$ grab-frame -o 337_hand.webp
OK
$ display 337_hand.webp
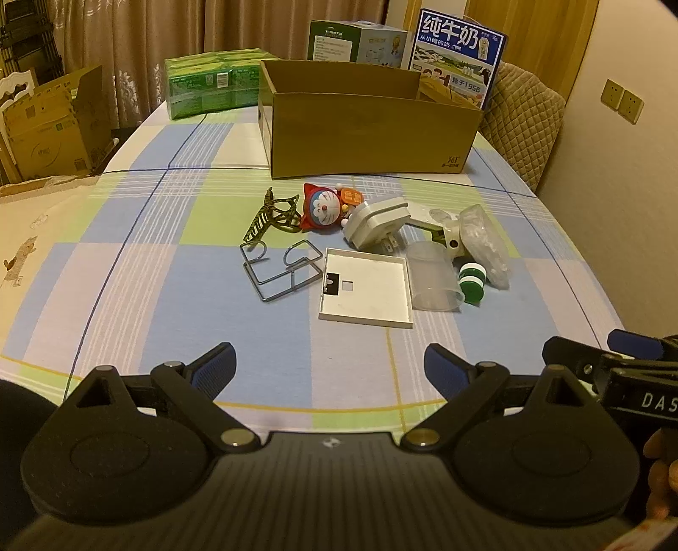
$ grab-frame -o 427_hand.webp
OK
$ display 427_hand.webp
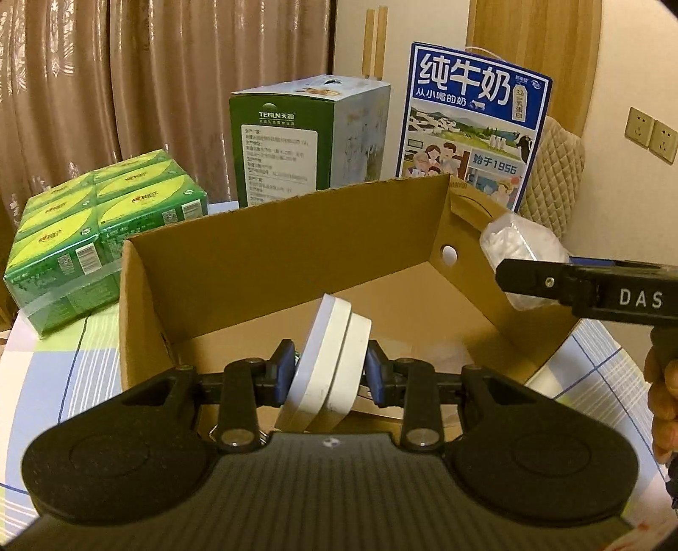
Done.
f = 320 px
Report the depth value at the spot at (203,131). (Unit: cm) 113.0 cm
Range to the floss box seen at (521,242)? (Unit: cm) 16.1 cm
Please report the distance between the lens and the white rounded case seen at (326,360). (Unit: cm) 11.8 cm
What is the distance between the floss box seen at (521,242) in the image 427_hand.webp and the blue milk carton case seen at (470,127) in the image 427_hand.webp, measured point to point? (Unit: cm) 35.7 cm
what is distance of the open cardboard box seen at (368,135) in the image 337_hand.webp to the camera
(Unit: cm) 41.8 cm
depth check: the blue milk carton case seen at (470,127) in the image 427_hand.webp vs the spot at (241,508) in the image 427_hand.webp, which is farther The blue milk carton case seen at (470,127) in the image 427_hand.webp
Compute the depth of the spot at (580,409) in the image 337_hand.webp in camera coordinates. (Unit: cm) 5.5 cm
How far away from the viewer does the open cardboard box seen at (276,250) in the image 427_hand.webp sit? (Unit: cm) 27.9 cm
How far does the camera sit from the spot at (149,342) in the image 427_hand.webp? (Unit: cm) 17.2 cm
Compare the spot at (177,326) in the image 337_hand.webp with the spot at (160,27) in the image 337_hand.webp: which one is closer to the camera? The spot at (177,326) in the image 337_hand.webp
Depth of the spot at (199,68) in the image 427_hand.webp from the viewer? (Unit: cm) 97.2 cm
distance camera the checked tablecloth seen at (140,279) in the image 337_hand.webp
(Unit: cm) 28.8 cm
